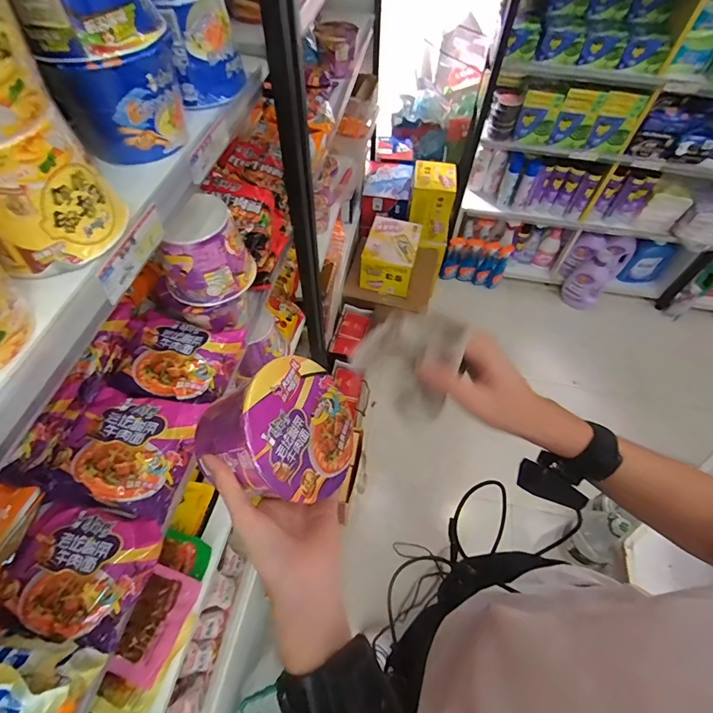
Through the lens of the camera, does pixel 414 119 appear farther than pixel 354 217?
Yes

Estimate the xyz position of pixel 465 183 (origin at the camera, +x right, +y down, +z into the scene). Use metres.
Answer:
(0.502, -0.799, 1.882)

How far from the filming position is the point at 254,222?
679 mm

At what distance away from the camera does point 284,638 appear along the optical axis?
1.044 feet

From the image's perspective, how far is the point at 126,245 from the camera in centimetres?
38.2

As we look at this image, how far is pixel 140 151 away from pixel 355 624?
4.544ft

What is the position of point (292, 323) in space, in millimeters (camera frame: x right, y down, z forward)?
(-167, -87, 1061)

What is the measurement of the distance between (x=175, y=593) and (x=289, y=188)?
0.777 metres

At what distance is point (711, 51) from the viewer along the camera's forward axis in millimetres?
1217

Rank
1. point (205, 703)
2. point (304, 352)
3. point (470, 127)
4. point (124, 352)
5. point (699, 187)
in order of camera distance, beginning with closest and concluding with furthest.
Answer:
point (124, 352) → point (205, 703) → point (304, 352) → point (699, 187) → point (470, 127)

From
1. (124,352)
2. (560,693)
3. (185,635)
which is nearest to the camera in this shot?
(560,693)

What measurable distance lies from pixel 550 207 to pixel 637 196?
12.46 inches

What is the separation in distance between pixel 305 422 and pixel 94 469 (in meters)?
0.299

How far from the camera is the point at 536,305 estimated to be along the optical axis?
6.868ft

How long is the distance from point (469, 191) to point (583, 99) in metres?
0.573

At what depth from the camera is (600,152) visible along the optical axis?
1530 millimetres

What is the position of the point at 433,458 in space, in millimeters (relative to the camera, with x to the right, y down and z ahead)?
(347, 461, 1842)

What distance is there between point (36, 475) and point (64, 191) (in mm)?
353

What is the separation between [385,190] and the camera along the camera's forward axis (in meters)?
1.842

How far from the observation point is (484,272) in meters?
2.094

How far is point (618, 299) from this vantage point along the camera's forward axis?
1.962 m

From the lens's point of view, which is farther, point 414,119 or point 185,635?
point 414,119

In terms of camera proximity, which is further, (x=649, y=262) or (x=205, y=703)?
(x=649, y=262)
